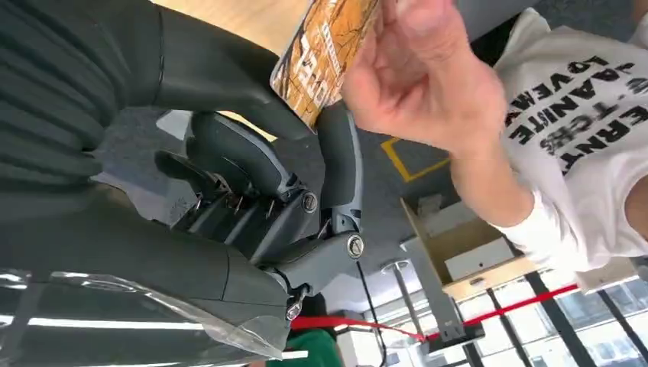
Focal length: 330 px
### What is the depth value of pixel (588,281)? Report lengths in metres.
About 1.93 m.

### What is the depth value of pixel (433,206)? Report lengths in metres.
About 2.63 m.

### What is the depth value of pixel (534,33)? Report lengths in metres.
About 0.72 m.

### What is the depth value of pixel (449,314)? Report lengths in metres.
About 2.76 m.

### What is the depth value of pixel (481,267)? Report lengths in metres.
About 2.00 m.

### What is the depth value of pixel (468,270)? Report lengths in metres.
About 2.05 m.

